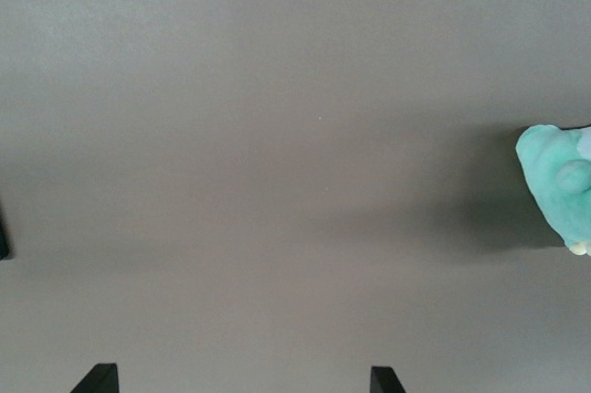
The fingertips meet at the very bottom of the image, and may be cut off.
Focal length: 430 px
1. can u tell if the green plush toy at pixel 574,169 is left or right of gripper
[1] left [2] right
2
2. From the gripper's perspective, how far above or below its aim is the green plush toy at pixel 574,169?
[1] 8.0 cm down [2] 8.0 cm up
2
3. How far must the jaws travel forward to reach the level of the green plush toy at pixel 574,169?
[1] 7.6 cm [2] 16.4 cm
2
